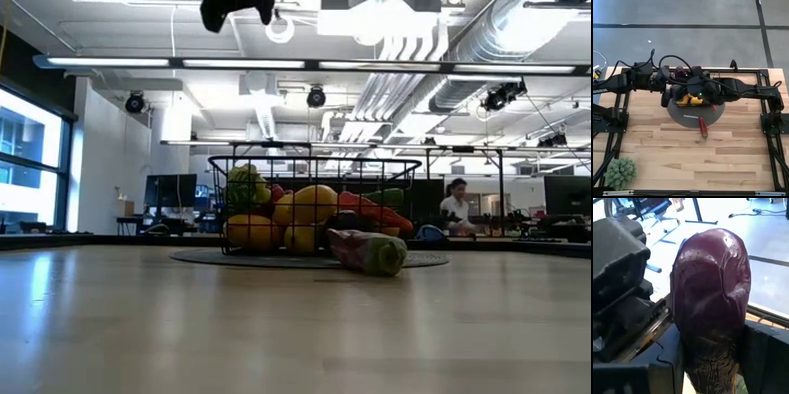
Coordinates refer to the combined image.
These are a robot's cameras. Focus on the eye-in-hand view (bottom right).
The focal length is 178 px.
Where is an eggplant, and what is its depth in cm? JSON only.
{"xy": [713, 290], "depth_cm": 7.4}
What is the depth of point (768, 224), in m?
2.58
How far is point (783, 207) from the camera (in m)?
2.79
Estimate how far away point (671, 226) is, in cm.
352.6
